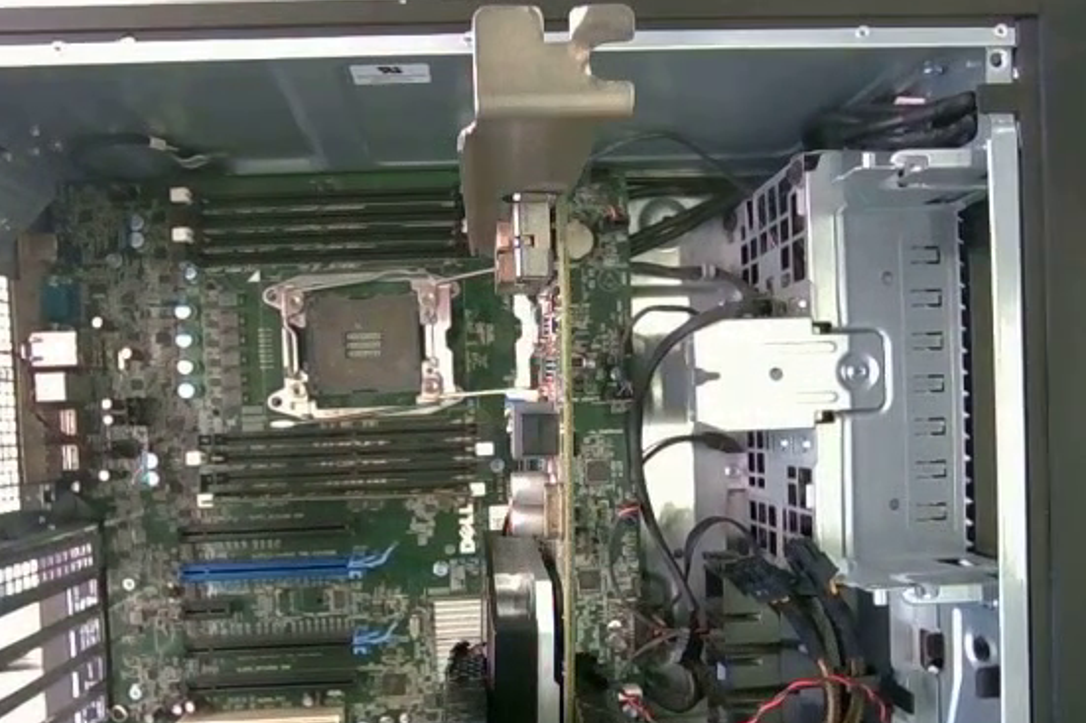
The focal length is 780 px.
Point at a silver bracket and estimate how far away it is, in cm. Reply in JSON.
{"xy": [779, 373], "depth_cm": 33.8}
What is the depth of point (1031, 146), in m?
0.273
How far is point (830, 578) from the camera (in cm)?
32.8
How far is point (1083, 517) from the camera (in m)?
0.276
